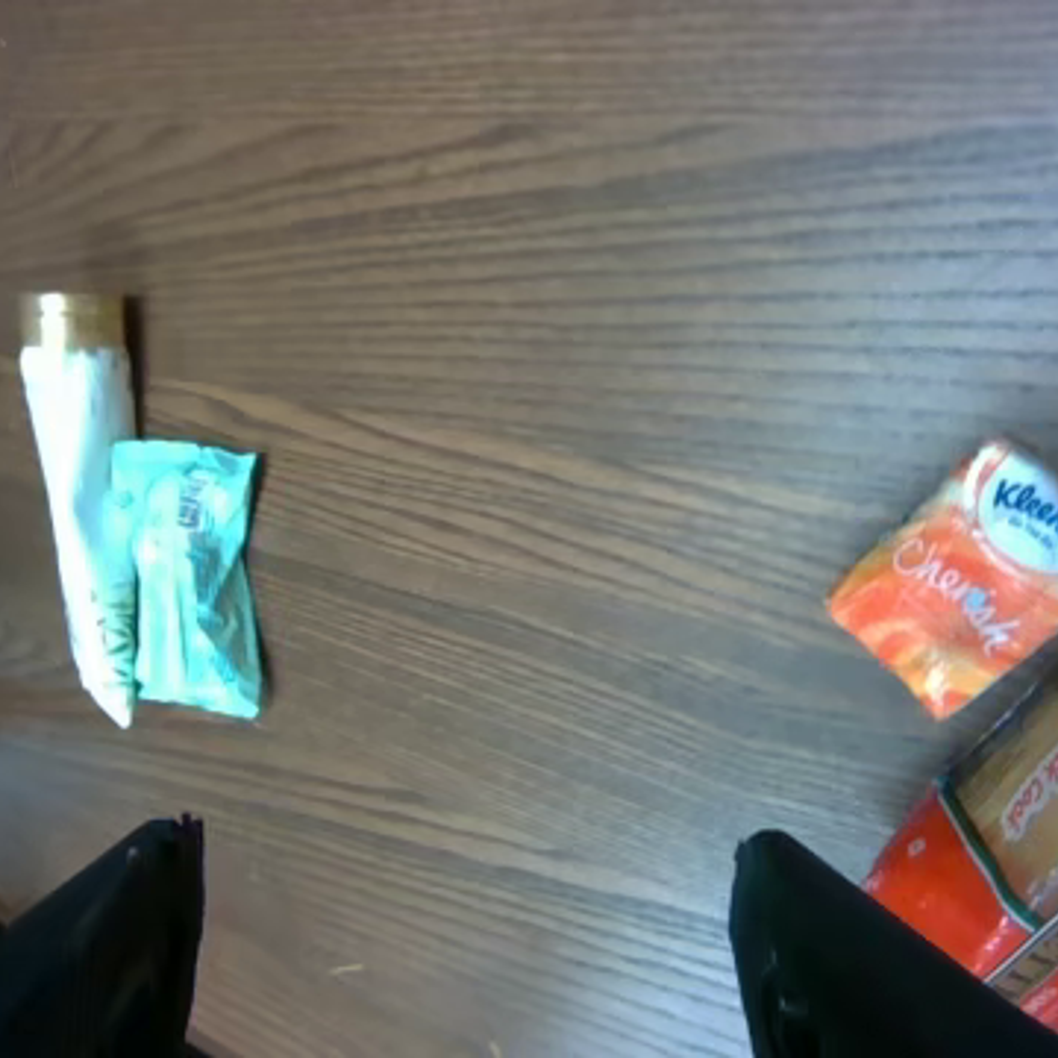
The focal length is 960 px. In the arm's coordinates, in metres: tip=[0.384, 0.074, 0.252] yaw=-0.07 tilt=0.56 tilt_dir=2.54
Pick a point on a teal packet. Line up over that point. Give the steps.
Teal packet: pixel (180, 483)
Where the gripper would land: (845, 526)
Gap right in the image ≈ -0.286 m
Gap up in the image ≈ -0.001 m
Image right, in the arm's axes = (cos(yaw), sin(yaw)) = (cos(-0.07), sin(-0.07)) = (0.998, -0.070)
Image up, in the arm's axes = (-sin(yaw), cos(yaw)) = (0.070, 0.998)
Move = gap right × image right + gap up × image up = -0.286 × (0.998, -0.070) + (-0.001) × (0.070, 0.998) = (-0.285, 0.019) m
Target = tip + move = (0.384, 0.074) + (-0.285, 0.019) = (0.099, 0.093) m
Length of the move = √((-0.285)² + 0.019²) = 0.286 m
Already lined up (within 0.02 m)? 0.286 ≥ 0.02, so no
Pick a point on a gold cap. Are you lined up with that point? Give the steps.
Gold cap: pixel (72, 321)
Where the gripper would land: (845, 526)
Gap right in the image ≈ -0.337 m
Gap up in the image ≈ 0.074 m
Image right, in the arm's axes = (cos(yaw), sin(yaw)) = (cos(-0.07), sin(-0.07)) = (0.998, -0.070)
Image up, in the arm's axes = (-sin(yaw), cos(yaw)) = (0.070, 0.998)
Move = gap right × image right + gap up × image up = -0.337 × (0.998, -0.070) + 0.074 × (0.070, 0.998) = (-0.331, 0.097) m
Target = tip + move = (0.384, 0.074) + (-0.331, 0.097) = (0.053, 0.171) m
Length of the move = √((-0.331)² + 0.097²) = 0.345 m
Lined up (within 0.02 m)? 0.345 ≥ 0.02, so no
